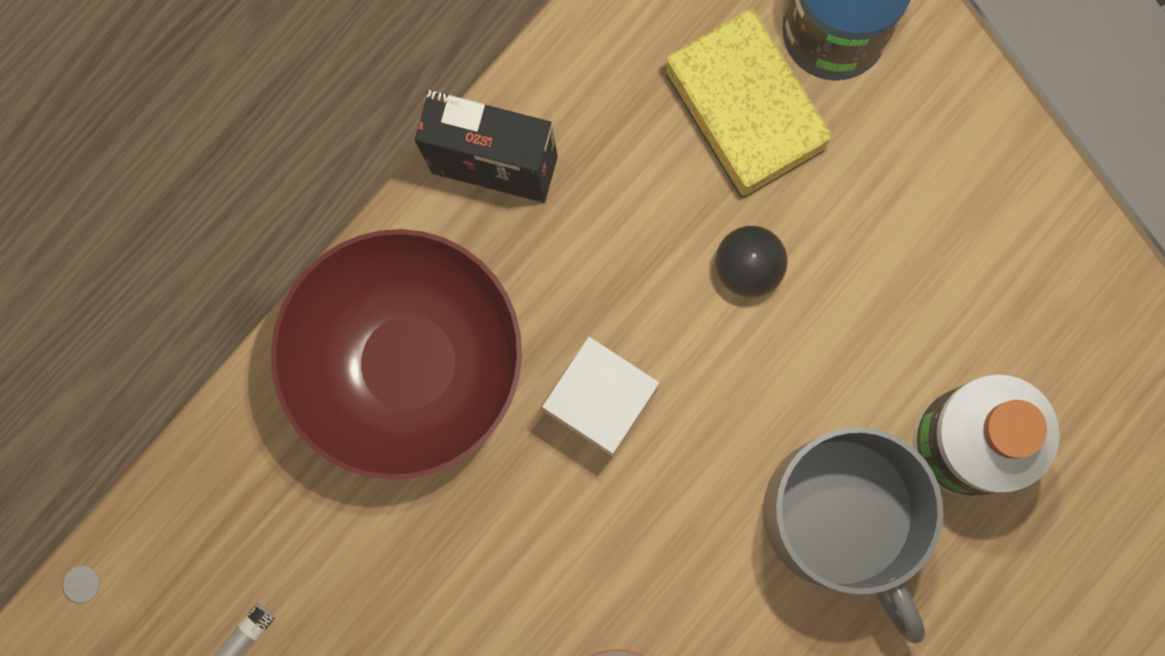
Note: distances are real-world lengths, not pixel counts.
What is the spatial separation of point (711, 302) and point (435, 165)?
7.26 inches

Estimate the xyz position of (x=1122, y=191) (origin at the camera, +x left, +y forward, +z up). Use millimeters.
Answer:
(-323, 968, 81)

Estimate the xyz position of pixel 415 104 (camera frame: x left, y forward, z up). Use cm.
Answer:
(19.3, 187.1, 25.8)

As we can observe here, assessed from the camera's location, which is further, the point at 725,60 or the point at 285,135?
the point at 285,135

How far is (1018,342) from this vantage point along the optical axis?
38.19 inches

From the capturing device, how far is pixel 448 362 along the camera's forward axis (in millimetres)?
973

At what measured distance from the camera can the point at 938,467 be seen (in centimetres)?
91.0

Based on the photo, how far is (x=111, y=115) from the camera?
1.88 m

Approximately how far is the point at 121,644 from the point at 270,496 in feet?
0.40

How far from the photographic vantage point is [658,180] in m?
0.99

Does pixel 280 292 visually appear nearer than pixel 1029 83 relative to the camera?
No

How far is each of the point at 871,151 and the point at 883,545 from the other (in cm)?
23.8

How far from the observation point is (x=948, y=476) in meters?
0.90

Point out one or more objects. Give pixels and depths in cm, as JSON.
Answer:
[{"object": "sponge", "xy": [747, 103], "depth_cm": 95.6}, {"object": "bowl", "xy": [396, 354], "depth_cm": 97.4}]

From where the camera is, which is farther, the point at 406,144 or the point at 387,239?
the point at 406,144

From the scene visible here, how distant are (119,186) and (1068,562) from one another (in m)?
1.26

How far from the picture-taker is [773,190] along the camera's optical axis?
38.79 inches

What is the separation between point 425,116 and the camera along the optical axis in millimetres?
907
